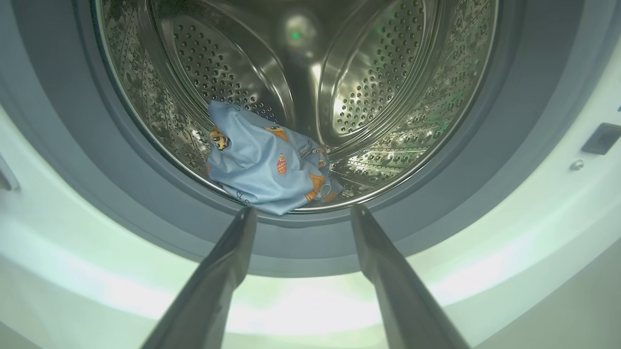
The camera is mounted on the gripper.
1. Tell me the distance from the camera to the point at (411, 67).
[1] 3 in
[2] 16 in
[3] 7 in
[2]
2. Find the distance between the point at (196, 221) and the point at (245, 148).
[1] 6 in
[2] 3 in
[2]
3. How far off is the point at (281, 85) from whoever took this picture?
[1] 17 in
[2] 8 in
[1]
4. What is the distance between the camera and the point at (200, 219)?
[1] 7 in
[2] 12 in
[1]
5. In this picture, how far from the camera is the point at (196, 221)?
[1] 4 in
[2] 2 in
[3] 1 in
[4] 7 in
[4]
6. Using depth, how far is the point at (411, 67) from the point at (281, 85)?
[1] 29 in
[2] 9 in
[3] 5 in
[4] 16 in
[2]
